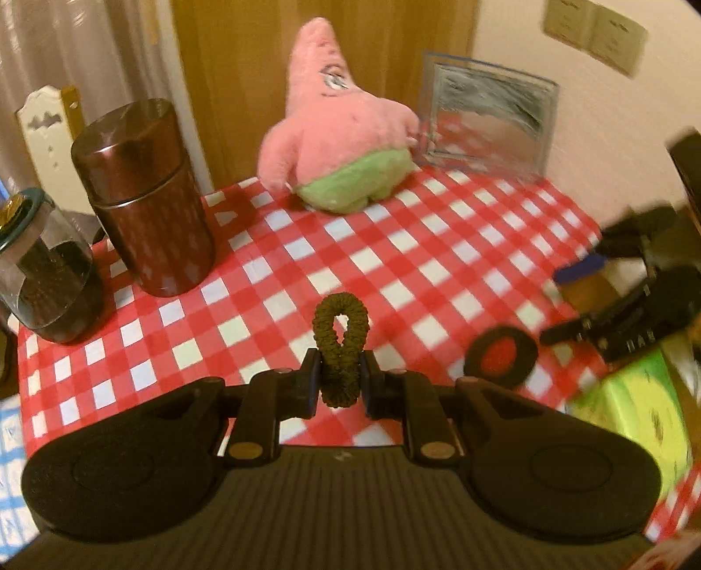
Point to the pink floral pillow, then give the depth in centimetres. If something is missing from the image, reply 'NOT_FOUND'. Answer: NOT_FOUND
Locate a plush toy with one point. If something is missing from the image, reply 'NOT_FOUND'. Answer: (338, 131)
